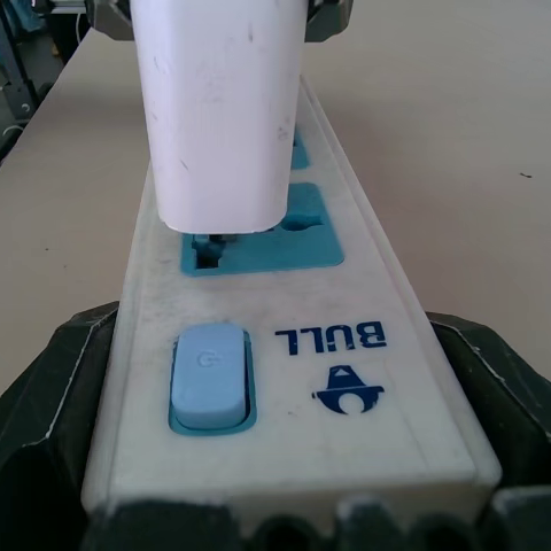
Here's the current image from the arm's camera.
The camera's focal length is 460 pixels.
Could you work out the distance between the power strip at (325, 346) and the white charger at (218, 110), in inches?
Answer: Roughly 1.6 in in a straight line.
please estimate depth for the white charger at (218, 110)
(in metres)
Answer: About 0.067 m.
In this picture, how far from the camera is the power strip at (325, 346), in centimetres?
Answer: I'd estimate 7.5 cm.
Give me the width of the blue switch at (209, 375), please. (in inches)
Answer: That'd be about 0.4 in.
